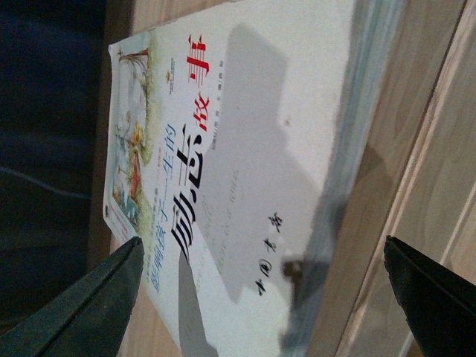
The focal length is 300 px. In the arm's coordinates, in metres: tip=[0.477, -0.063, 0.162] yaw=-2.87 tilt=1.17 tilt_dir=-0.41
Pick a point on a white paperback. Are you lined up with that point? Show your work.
White paperback: pixel (245, 187)
Going straight down, the gripper lands at: (261, 248)
Gap right in the image ≈ 0.008 m, ignoring height (the point only appears left of the landing spot because of the viewpoint)
Gap up in the image ≈ 0.020 m
Image right, in the arm's axes = (cos(yaw), sin(yaw)) = (cos(-2.87), sin(-2.87)) = (-0.963, -0.268)
Image up, in the arm's axes = (-sin(yaw), cos(yaw)) = (0.268, -0.963)
Move = gap right × image right + gap up × image up = 0.008 × (-0.963, -0.268) + 0.020 × (0.268, -0.963) = (-0.002, -0.021) m
New position = tip + move = (0.477, -0.063) + (-0.002, -0.021) = (0.475, -0.084) m
Distance to move = √((-0.002)² + (-0.021)²) = 0.021 m
Lined up (within 0.02 m)? 0.021 ≥ 0.02, so no
